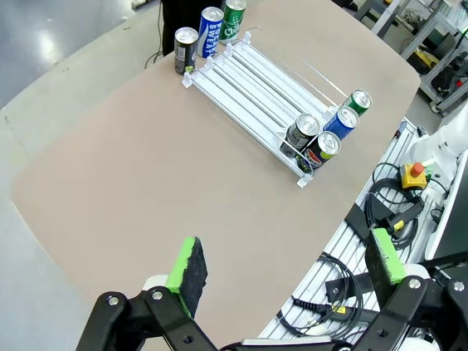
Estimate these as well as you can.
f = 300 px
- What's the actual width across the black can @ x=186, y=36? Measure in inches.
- 2.0 inches
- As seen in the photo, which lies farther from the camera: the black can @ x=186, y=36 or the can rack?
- the can rack
